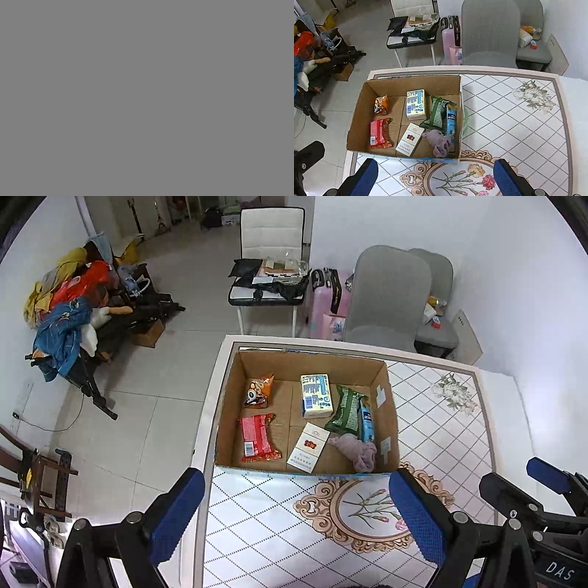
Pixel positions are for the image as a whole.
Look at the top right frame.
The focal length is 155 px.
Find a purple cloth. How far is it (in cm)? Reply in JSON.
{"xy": [440, 143], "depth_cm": 42.1}
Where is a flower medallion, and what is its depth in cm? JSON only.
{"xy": [461, 184], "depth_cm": 43.6}
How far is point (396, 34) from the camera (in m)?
1.21
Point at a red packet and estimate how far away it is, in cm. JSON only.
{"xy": [379, 133], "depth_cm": 49.6}
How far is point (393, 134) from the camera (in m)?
0.52
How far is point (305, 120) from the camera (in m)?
1.58
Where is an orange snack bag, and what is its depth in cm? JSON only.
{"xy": [381, 104], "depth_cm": 52.7}
